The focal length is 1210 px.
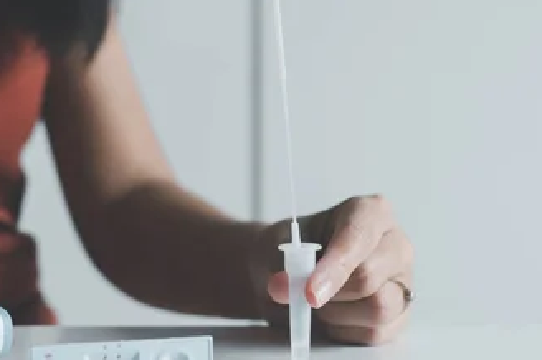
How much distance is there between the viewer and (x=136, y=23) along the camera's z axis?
6.12ft

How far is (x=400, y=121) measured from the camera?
191 cm

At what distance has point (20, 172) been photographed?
1.11 m

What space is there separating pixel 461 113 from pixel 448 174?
0.10 metres

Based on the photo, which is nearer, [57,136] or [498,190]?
[57,136]

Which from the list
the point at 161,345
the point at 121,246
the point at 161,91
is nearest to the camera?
the point at 161,345

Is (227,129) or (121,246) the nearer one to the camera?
(121,246)

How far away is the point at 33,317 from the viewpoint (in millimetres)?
1061

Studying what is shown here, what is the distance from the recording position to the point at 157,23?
6.13 feet

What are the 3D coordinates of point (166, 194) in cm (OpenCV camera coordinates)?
(-9, 1, 105)

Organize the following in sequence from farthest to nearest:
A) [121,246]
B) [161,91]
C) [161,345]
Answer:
[161,91] → [121,246] → [161,345]

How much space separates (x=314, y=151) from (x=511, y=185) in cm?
32

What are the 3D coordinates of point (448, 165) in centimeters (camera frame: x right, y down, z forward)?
(28, -2, 193)

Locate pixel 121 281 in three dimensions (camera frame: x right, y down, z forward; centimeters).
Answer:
(-13, 9, 109)

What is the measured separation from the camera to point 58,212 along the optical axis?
1833 mm

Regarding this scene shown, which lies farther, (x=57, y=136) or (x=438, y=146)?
(x=438, y=146)

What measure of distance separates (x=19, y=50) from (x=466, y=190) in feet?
3.32

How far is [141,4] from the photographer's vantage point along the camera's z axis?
1.87 meters

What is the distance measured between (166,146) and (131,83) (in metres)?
0.70

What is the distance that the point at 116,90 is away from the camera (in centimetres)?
114

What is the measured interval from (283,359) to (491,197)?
1.27 meters

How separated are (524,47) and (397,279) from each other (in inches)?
47.6

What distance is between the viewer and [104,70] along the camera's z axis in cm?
114
